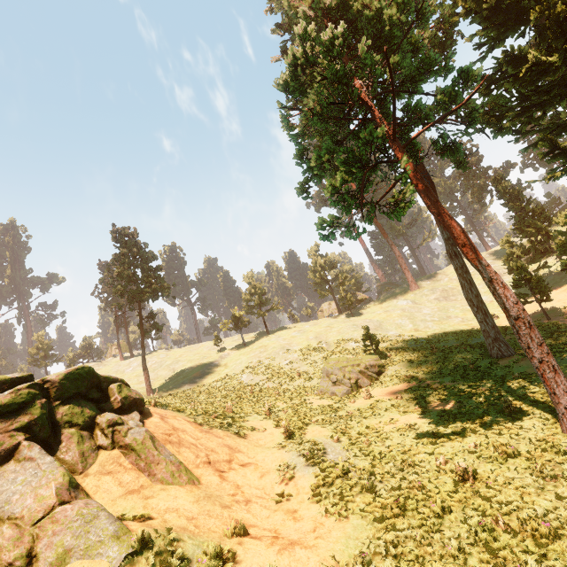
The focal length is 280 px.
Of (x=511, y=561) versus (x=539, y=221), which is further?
(x=539, y=221)

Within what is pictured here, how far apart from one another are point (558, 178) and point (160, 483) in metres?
25.0

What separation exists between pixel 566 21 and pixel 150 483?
90.6 feet

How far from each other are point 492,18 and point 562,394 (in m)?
21.3

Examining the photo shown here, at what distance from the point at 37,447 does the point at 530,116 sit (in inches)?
1198

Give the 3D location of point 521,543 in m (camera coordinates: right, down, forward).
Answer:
(5.55, 6.07, 6.62)

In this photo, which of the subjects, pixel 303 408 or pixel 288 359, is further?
pixel 288 359

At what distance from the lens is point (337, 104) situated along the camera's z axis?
51.2ft

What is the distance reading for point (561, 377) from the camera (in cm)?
1075

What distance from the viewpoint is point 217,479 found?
11.0 metres

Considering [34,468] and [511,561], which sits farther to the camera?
[34,468]

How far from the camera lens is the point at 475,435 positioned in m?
12.0

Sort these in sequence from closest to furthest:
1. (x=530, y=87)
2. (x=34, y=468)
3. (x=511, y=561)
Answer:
(x=511, y=561), (x=34, y=468), (x=530, y=87)

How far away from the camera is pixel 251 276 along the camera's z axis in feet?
190

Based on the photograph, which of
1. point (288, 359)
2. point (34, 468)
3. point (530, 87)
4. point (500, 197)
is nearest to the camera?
point (34, 468)

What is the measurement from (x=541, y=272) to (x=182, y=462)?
175 feet

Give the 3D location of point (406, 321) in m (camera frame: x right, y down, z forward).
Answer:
(18.08, 5.55, 41.78)

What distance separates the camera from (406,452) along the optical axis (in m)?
12.1

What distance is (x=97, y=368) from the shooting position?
194ft

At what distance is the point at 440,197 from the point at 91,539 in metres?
89.0

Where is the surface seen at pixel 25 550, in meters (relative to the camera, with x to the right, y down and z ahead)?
(-6.05, 6.25, 6.64)

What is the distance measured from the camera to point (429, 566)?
6469 mm

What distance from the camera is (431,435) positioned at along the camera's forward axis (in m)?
12.9
